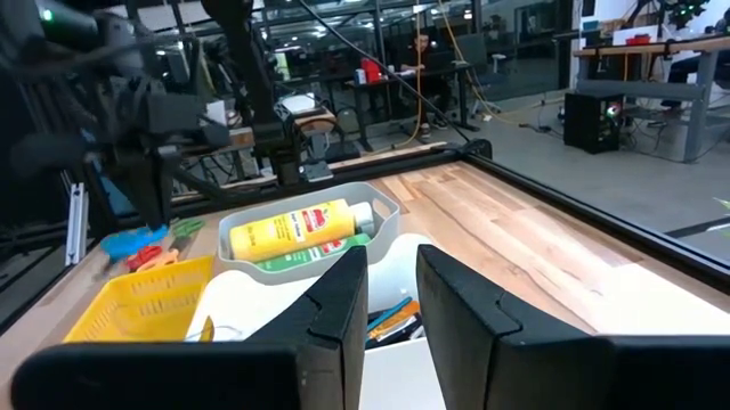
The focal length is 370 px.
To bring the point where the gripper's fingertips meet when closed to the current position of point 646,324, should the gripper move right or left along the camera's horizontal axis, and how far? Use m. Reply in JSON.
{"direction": "right", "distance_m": 0.228}

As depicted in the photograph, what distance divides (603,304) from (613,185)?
8.608ft

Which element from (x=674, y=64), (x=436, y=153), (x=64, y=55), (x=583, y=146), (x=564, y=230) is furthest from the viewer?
(x=583, y=146)

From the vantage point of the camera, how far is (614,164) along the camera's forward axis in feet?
9.289

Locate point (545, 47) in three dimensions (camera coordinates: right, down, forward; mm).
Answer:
(2122, -1846, 4284)

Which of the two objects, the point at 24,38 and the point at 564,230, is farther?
the point at 564,230

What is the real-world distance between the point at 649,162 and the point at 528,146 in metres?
1.013

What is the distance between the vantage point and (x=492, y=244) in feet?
1.503

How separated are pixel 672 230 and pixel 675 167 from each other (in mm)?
1016

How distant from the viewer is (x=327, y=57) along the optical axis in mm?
3863

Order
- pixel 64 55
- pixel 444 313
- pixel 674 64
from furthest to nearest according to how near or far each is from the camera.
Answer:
1. pixel 674 64
2. pixel 64 55
3. pixel 444 313

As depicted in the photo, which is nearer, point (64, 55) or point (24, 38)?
point (24, 38)

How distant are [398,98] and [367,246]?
440.1 cm

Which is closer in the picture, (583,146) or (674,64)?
(674,64)

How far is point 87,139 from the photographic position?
321 millimetres

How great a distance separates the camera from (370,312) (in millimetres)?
353

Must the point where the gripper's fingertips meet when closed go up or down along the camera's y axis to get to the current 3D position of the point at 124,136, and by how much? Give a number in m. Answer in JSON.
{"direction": "up", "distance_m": 0.081}

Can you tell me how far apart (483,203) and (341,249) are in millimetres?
275

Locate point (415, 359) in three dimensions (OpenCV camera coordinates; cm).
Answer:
(3.3, 9.6, 23.2)

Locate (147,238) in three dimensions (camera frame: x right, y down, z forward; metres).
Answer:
(-0.374, 0.057, 0.640)

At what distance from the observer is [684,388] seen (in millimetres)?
35

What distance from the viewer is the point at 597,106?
9.754 ft

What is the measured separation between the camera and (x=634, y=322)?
31.3 cm

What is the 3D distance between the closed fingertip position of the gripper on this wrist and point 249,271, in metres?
0.275

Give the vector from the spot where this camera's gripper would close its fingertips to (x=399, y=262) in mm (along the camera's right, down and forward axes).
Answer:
(23, 33, 230)

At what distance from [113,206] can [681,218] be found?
100.83 inches

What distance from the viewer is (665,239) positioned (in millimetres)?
379
